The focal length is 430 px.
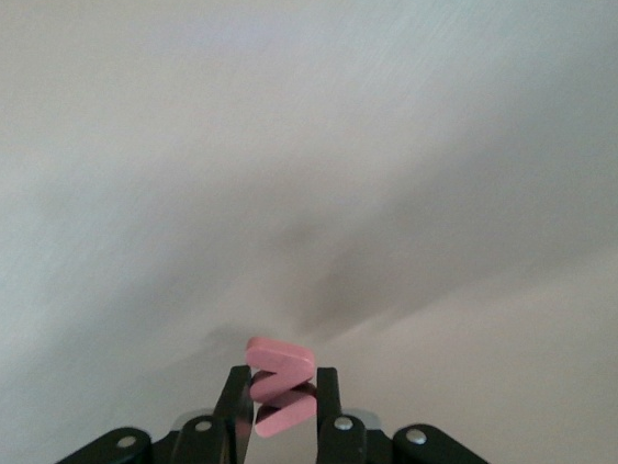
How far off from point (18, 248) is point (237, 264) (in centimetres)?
9.8

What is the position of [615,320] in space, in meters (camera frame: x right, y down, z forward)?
(0.150, 0.044, 0.205)

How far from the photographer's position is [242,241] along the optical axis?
0.625 ft

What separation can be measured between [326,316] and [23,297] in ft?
0.46

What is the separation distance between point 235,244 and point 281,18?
0.10m

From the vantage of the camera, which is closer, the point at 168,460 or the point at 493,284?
the point at 168,460

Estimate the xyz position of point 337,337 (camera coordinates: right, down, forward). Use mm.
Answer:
(14, 50, 203)

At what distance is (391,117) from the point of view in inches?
7.05

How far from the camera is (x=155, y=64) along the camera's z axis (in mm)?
172

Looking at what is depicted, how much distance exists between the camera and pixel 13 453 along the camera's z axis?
0.21m

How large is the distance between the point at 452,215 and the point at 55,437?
22.3 cm

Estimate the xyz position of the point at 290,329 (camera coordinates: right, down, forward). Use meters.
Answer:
(-0.009, 0.046, 0.201)

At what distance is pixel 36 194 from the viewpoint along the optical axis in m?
0.18

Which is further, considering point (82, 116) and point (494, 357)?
point (494, 357)

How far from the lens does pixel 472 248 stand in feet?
0.64

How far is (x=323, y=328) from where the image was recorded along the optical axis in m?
0.20

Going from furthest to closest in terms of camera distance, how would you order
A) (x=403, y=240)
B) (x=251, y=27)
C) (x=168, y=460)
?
(x=403, y=240), (x=251, y=27), (x=168, y=460)

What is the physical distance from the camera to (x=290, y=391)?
0.14m

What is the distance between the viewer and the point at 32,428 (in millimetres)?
211

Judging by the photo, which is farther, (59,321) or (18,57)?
(59,321)

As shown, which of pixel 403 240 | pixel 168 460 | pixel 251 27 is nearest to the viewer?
pixel 168 460

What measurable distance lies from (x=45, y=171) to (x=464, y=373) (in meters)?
0.21

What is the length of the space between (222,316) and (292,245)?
0.05 metres
